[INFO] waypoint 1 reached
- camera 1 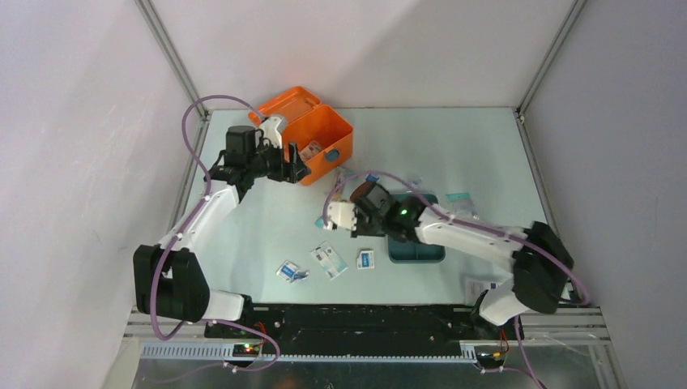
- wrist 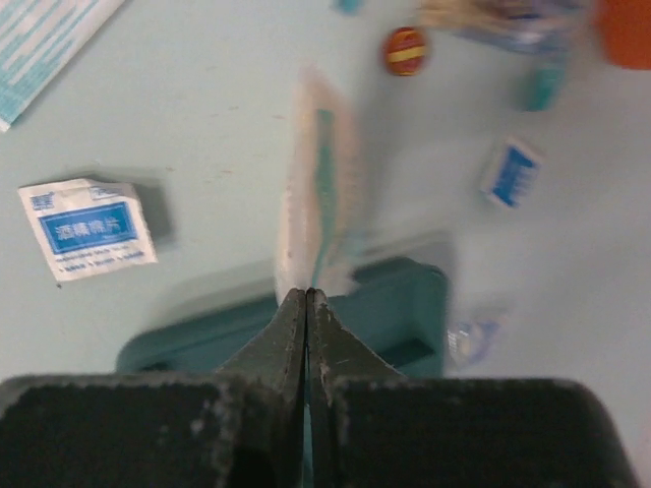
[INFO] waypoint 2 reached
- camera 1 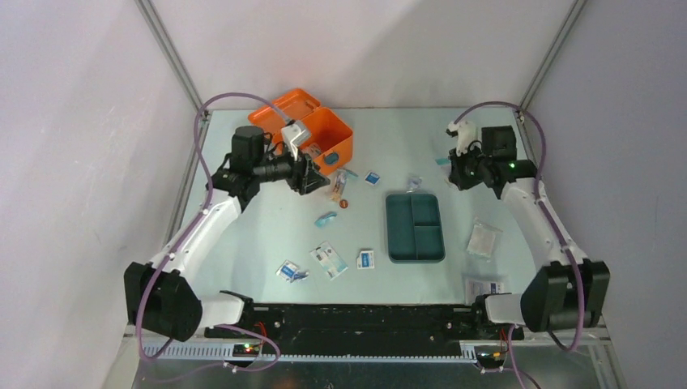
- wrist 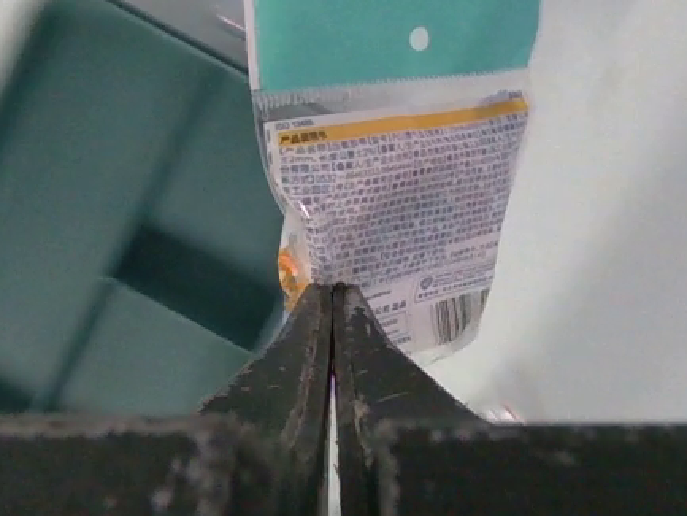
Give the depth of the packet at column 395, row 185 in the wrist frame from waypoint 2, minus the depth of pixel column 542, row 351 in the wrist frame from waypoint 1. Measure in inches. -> -11.1 in
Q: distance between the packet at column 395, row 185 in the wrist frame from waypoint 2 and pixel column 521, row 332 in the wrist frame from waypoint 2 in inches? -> 7.4 in
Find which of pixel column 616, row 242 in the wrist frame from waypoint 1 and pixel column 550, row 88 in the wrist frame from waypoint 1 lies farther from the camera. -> pixel column 616, row 242 in the wrist frame from waypoint 1
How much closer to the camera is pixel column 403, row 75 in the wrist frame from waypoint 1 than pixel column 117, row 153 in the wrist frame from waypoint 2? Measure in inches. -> 2.2 in
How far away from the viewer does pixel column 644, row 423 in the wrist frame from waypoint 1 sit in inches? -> 24.4 in
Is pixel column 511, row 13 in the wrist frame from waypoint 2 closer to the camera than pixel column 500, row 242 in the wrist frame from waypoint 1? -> yep
